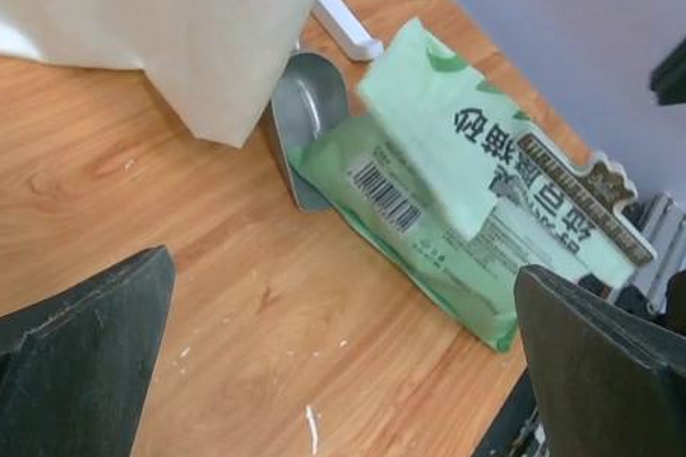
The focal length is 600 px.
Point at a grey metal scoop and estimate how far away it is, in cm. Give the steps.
Location: (304, 105)
Edge pixels: (290, 193), (318, 53)
Apparent size = sqrt((318 - 290)^2 + (193 - 53)^2) = 143 px
Physical size ≈ 13.3 cm
Distance from the camera = focal length * physical size / apparent size = 600 * 13.3 / 143 = 55.8 cm
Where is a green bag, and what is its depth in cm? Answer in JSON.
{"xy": [457, 205], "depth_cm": 44.4}
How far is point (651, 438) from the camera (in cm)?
8.1
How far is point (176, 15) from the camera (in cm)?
41.2
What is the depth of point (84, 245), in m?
0.413
